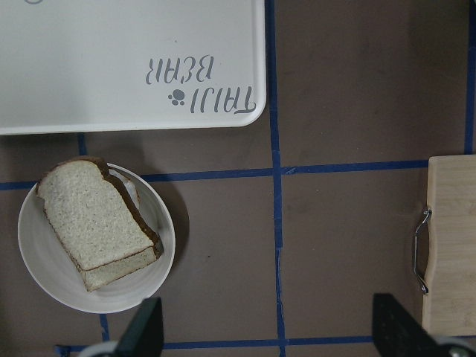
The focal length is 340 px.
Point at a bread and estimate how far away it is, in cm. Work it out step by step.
Position in the image: (91, 212)
Edge pixels: (65, 161), (128, 273)
Size in pixels = √((128 - 65)² + (273 - 161)²) = 129 px
Real size ≈ 16.1 cm
Distance from the camera = focal length · real size / size in pixels = 340 · 16.1 / 129 = 42.4 cm
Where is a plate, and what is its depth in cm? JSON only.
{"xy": [47, 260], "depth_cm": 45.4}
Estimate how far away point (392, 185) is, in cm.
43.5
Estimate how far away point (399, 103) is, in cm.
41.9
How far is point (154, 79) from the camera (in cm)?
41.9
